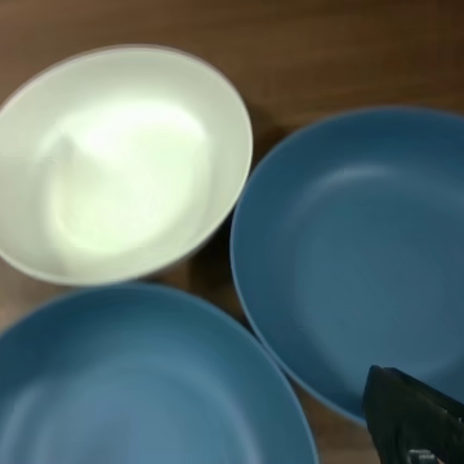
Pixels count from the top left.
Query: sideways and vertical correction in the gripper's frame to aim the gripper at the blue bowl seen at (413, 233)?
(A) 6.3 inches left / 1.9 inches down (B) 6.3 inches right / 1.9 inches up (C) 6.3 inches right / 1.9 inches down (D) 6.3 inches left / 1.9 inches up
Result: C
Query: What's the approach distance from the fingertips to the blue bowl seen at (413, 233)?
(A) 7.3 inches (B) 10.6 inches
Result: A
